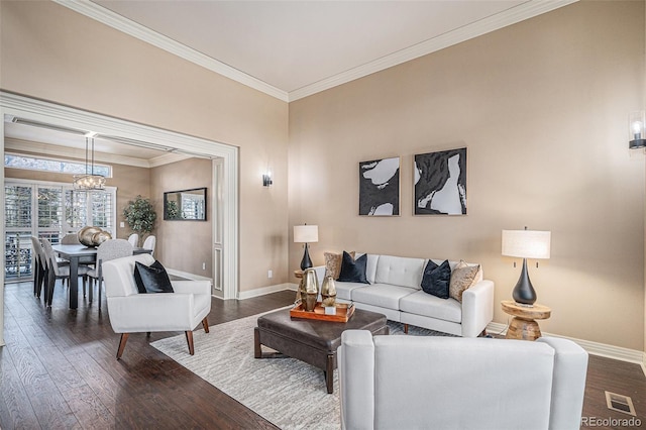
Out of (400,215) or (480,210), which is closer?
(480,210)

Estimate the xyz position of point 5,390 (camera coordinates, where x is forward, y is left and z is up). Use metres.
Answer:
(2.44, 2.45, -1.35)

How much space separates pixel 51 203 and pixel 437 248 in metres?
8.54

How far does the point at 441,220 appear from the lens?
4207 millimetres

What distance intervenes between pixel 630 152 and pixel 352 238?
3388 millimetres

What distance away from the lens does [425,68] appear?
440 centimetres

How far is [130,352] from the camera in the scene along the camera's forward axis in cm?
316

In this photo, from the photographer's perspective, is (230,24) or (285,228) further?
(285,228)

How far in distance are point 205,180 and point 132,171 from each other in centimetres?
318

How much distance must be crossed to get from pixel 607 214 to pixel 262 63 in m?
4.79

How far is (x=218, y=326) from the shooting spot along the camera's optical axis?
3.94 m

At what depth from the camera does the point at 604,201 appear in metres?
3.16

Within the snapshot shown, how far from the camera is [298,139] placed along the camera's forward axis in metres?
5.98

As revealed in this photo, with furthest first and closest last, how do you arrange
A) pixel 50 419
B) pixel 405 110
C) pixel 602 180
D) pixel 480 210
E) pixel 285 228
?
pixel 285 228, pixel 405 110, pixel 480 210, pixel 602 180, pixel 50 419

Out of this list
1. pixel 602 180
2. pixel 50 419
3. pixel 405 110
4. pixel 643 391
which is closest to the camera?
pixel 50 419

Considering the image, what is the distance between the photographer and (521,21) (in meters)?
3.63

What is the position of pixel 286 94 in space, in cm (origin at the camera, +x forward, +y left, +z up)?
(608, 71, 232)

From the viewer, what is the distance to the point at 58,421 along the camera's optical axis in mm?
2094

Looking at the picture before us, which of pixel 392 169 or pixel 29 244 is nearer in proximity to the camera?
pixel 392 169

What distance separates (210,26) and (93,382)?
4.06 meters

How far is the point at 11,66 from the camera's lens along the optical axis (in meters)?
3.13

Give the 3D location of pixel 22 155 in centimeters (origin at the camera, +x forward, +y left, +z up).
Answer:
(696, 662, 130)

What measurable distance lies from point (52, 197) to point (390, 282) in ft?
26.3
